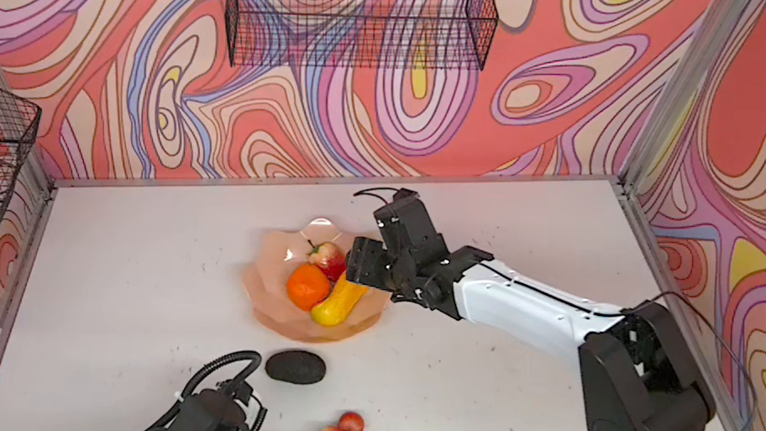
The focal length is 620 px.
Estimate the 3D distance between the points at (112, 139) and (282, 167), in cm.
33.7
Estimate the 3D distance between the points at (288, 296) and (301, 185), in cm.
33.2
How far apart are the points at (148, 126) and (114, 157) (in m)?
0.111
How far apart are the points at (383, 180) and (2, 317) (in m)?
0.767
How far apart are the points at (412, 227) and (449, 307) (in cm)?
10.7
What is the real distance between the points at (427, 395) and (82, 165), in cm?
81.1
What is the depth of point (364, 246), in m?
0.862
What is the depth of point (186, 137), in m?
1.201
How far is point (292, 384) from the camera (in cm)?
93.9
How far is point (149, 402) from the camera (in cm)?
63.6
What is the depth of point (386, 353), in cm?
99.3
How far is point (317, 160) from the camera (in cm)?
125.2
